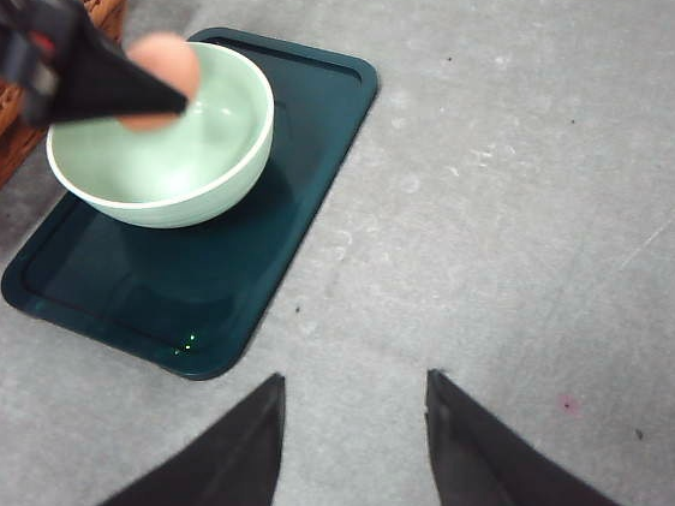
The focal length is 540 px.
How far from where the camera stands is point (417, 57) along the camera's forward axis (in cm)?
43.1

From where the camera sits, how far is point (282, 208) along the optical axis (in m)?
0.361

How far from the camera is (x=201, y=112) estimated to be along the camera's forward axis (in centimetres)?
36.4

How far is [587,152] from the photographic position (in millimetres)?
372

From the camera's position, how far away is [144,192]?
35.5 cm

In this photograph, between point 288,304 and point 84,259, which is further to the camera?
point 84,259

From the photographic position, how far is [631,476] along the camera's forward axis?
0.877ft

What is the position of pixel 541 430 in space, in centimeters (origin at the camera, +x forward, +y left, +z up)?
(28.2, -10.7, -9.3)

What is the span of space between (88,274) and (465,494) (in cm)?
31.2

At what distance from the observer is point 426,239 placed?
1.134 ft

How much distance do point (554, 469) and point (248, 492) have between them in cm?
5.0

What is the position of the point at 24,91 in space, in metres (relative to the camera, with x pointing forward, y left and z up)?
(0.247, 0.139, 0.071)

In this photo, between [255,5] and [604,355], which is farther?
[255,5]

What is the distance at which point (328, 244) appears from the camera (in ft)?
1.145

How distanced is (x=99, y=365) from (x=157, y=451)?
0.210ft

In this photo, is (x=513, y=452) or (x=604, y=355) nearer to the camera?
(x=513, y=452)

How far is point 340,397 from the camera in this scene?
299 millimetres

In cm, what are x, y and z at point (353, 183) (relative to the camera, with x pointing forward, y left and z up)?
(37.3, -1.1, 4.8)

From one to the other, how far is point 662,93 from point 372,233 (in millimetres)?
242

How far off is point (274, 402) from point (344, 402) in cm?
19.6

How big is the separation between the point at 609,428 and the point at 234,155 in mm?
275

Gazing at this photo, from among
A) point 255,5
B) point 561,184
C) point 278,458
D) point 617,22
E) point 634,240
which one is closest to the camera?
point 278,458

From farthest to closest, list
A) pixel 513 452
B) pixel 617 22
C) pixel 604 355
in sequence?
1. pixel 617 22
2. pixel 604 355
3. pixel 513 452
